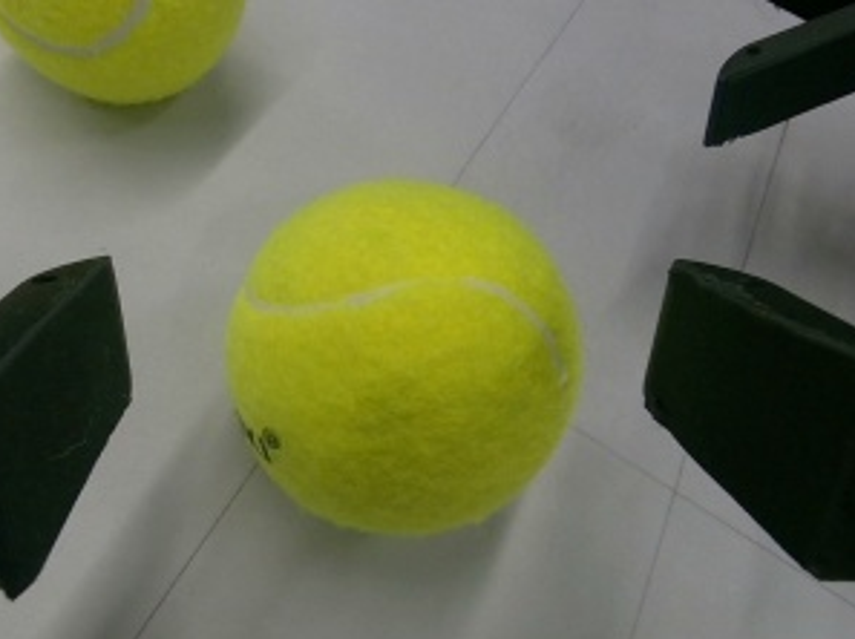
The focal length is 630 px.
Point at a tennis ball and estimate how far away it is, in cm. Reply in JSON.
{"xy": [404, 346], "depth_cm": 9.1}
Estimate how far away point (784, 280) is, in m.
0.206
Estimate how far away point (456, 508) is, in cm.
10.1
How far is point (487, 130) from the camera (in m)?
0.207
